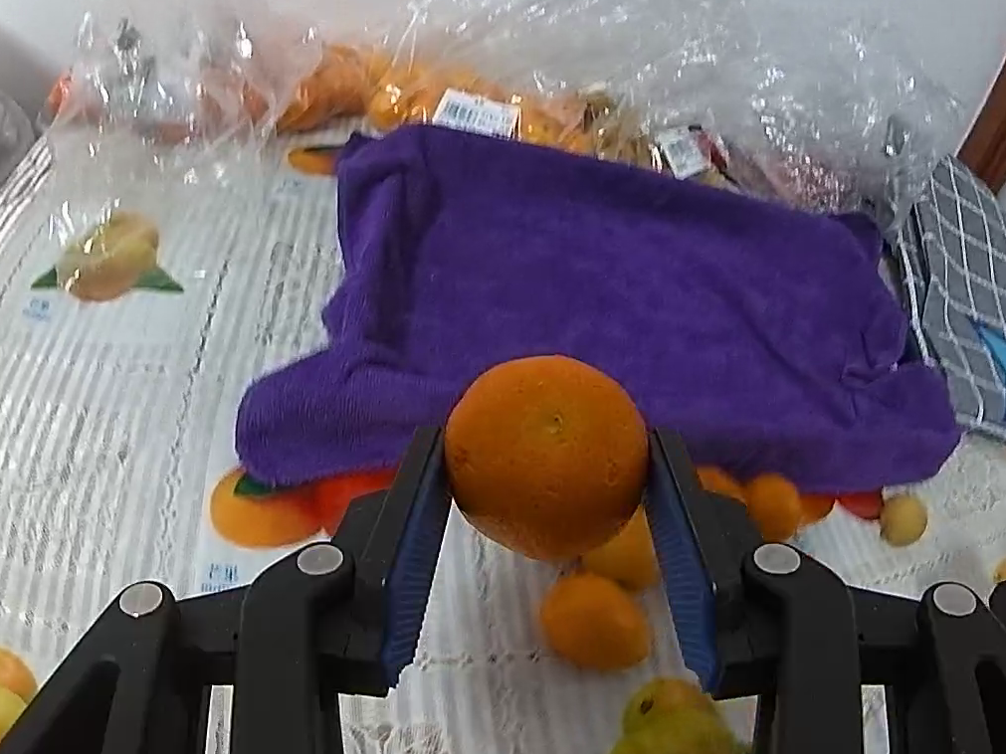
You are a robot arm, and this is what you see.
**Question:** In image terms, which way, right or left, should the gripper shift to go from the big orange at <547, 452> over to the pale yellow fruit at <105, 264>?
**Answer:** Left.

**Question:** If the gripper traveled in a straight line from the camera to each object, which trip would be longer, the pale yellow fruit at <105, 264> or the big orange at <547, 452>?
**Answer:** The pale yellow fruit.

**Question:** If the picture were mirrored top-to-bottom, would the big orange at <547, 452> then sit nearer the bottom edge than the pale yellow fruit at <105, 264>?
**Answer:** No.

